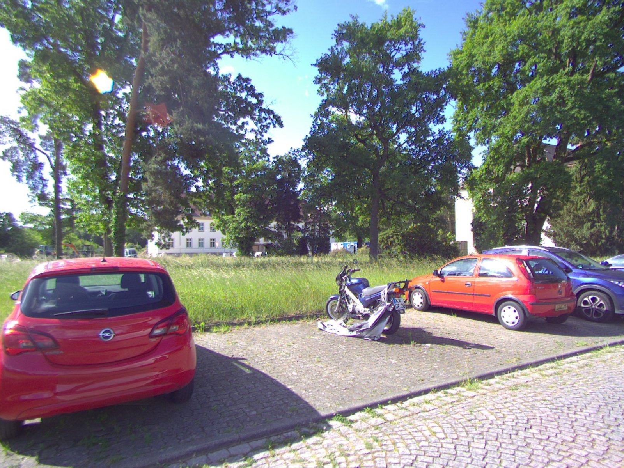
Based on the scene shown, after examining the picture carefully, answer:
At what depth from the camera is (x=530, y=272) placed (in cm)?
751

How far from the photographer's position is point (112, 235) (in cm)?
2367

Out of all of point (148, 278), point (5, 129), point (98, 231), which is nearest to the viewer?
point (148, 278)

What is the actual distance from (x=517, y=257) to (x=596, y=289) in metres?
2.52

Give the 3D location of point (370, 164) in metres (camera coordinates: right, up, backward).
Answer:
(3.93, 4.48, -25.90)

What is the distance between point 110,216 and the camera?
25.4 meters

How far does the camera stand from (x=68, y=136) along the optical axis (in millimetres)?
25228

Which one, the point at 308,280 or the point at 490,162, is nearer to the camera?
the point at 308,280

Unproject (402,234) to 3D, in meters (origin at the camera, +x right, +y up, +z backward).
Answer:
(8.42, -0.06, -35.87)

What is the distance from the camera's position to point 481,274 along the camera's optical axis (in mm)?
8303

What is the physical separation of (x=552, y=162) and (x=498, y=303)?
25170mm

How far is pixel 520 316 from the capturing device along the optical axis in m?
7.40

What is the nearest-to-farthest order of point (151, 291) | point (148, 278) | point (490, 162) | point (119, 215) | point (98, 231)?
1. point (148, 278)
2. point (151, 291)
3. point (119, 215)
4. point (98, 231)
5. point (490, 162)

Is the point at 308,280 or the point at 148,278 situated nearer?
the point at 148,278

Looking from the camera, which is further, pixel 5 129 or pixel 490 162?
pixel 5 129

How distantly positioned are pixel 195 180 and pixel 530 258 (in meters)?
25.5

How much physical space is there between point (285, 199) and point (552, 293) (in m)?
47.2

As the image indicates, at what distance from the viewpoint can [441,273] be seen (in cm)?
925

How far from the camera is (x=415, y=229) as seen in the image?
35357 mm

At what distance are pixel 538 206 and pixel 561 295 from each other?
25.2 metres

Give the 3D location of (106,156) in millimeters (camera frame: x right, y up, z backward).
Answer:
(-12960, 4703, -24142)

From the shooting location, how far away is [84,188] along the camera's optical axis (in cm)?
2607

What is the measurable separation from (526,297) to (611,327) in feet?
7.04
